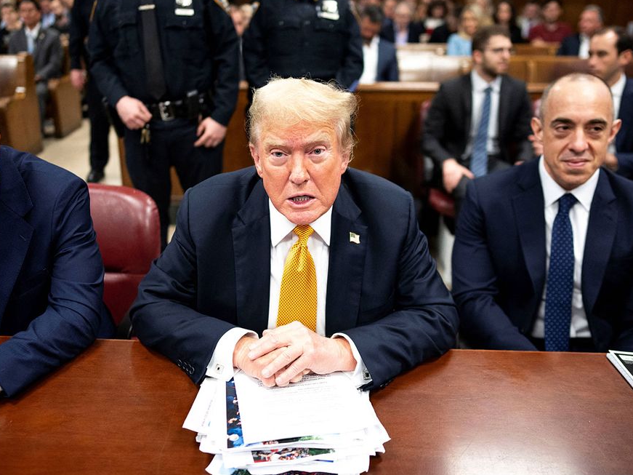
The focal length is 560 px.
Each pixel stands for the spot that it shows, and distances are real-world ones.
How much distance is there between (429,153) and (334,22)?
0.95 m

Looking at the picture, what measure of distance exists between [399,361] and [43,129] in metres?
5.95

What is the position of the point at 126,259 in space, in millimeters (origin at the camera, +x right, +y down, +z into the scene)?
(-600, 69, 1726)

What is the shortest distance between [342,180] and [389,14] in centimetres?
962

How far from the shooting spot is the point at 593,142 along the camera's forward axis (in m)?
1.79

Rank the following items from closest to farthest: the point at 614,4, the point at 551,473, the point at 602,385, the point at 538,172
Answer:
the point at 551,473 → the point at 602,385 → the point at 538,172 → the point at 614,4

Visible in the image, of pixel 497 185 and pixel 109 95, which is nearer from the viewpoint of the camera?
pixel 497 185

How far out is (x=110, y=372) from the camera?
4.04 feet

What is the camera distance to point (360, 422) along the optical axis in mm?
1043

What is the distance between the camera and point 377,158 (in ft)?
13.1

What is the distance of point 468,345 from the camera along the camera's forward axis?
1.79 metres

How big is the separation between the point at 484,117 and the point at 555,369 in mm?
2440

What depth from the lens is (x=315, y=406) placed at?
1.10 m

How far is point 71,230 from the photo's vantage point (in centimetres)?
147

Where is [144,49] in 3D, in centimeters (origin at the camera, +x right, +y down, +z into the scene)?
(-85, -93, 270)

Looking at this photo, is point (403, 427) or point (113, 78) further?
point (113, 78)

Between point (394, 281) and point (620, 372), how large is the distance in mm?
537

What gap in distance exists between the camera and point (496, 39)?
337 centimetres

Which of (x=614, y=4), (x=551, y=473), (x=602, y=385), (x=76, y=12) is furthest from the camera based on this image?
(x=614, y=4)

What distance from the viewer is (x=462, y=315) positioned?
5.88 ft

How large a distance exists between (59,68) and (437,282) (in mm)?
6221

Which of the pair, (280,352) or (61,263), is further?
(61,263)

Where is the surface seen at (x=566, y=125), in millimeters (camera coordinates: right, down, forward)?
(782, -353, 1814)
